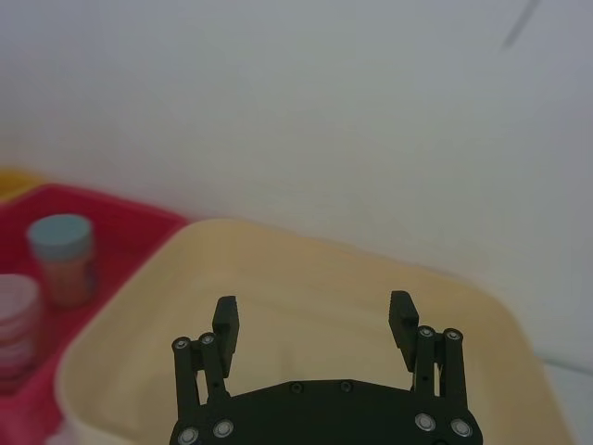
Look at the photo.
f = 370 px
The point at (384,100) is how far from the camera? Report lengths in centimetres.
Somewhere near 33 centimetres.
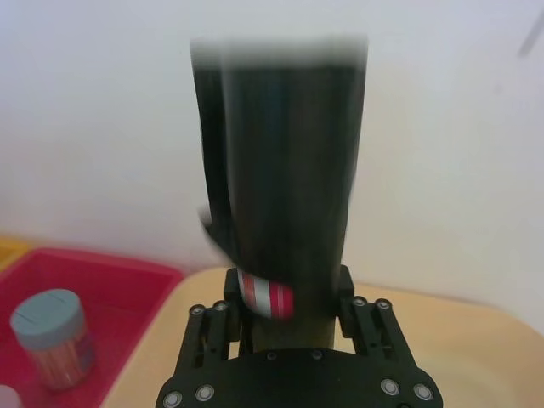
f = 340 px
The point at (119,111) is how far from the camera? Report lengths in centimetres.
Somewhere near 33 centimetres.
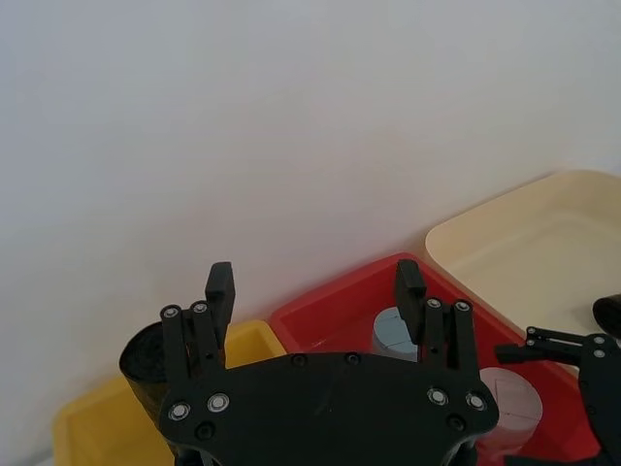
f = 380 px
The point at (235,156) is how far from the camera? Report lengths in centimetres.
Somewhere near 30 centimetres.
